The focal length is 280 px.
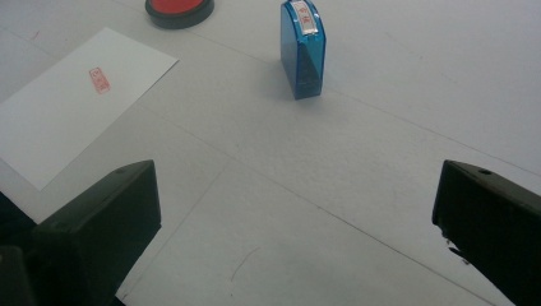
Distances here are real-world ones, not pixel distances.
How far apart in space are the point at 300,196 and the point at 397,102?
0.354 ft

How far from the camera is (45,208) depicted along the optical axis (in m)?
0.188

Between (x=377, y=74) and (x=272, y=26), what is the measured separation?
0.110 metres

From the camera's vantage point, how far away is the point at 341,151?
19.4 centimetres

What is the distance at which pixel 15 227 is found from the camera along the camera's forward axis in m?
0.197

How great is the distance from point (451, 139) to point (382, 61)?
0.085 m

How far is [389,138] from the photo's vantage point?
0.645 ft

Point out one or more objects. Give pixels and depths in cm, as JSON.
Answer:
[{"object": "blue stamp", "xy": [301, 51], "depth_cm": 18.0}]

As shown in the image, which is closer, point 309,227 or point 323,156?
point 309,227

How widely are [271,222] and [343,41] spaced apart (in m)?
0.176

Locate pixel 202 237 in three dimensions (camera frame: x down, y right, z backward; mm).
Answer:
(52, -41, -170)

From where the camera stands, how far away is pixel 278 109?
0.215 m

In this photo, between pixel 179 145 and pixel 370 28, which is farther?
pixel 370 28

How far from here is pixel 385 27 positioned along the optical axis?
0.835 feet

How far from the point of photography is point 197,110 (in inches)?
8.67

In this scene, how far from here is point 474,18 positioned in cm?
25.3

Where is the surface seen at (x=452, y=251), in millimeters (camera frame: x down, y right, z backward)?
(56, 105, -157)

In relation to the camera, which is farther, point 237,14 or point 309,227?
point 237,14
